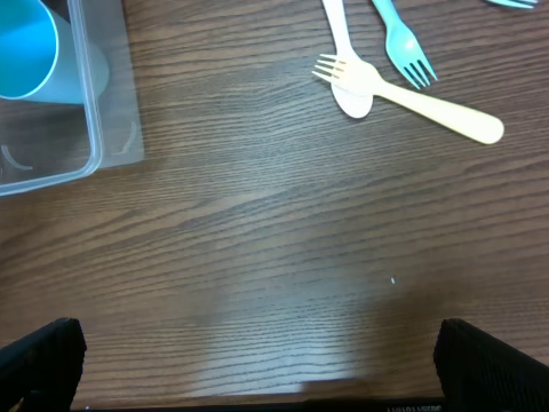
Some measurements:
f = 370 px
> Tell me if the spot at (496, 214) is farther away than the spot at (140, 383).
No.
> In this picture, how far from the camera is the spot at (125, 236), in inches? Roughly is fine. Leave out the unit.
14
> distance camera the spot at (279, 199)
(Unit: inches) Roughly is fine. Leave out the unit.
13
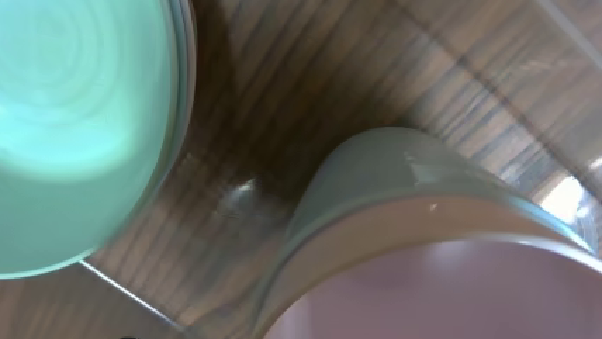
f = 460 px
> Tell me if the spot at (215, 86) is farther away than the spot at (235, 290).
No.
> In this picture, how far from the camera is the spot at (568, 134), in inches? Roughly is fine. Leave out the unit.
7
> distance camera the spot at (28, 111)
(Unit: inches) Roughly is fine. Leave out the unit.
6
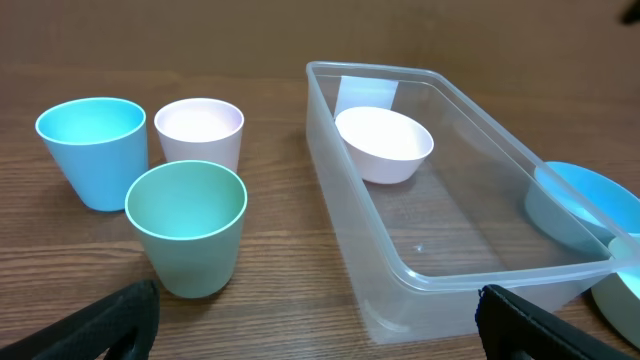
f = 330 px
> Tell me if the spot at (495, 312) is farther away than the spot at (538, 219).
No.
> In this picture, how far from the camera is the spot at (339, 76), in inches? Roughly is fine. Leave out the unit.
16
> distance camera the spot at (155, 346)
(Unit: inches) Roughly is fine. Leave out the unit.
9
